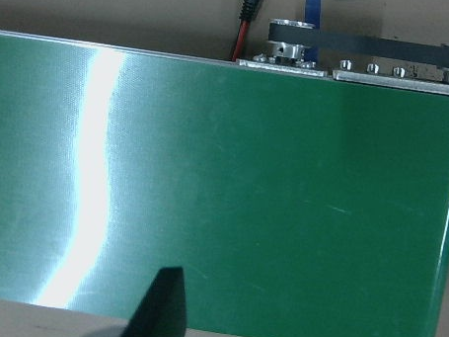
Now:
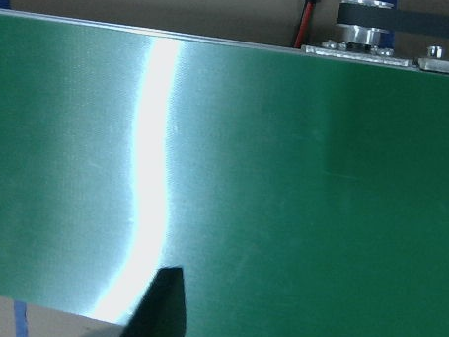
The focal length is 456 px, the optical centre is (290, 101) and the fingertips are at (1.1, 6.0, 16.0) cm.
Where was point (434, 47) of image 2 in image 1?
[345, 61]
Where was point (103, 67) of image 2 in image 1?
[49, 77]
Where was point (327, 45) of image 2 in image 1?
[257, 59]
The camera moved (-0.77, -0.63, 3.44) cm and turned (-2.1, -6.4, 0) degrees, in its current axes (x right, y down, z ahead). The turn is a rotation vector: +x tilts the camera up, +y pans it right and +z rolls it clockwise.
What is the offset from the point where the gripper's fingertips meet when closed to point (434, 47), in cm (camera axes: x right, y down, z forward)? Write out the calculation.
Same point in image 1: (345, 61)
Lens distortion: small
Corrected for the turn = (345, 61) rotated by (2.1, 6.4, 0) degrees = (398, 43)
Parallax in x = 398 - 434 = -36 px
Pixels from centre = 398 - 290 = 108 px
Depth = (focal length * move right - pixels from centre * move ahead) / parallax = (456 * (-0.77) - 108 * 3.44) / (-36) = (-351.12 - 371.52) / (-36) = -722.64 / (-36) = 20.1 cm
Right of the camera = (x - centre x) * depth / focal length = (434 - 290) * 20.1 / 456 = 6.3 cm
Down from the camera = (y - centre y) * depth / focal length = (47 - 101) * 20.1 / 456 = -2.4 cm
From the fingertips = (right, down, depth) - fingertips = (6.3, -2.4, 20.1) - (1.1, 6.0, 16.0) = (5.2, -8.4, 4.1) cm
Is that point where the fingertips would close? no
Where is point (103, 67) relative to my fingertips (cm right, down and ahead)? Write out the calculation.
Same point in image 1: (49, 77)
Lens distortion: small
Corrected for the turn = (49, 77) rotated by (2.1, 6.4, 0) degrees = (110, 62)
Parallax in x = 110 - 103 = 7 px, too small to triangulate
Depth by eye ≈ 21.7 cm
Right of the camera = (x - centre x) * depth / focal length = (103 - 290) * 21.7 / 456 = -8.9 cm
Down from the camera = (y - centre y) * depth / focal length = (67 - 101) * 21.7 / 456 = -1.6 cm
From the fingertips = (right, down, depth) - fingertips = (-8.9, -1.6, 21.7) - (1.1, 6.0, 16.0) = (-10.0, -7.6, 5.7) cm
Is that point where the fingertips would close? no
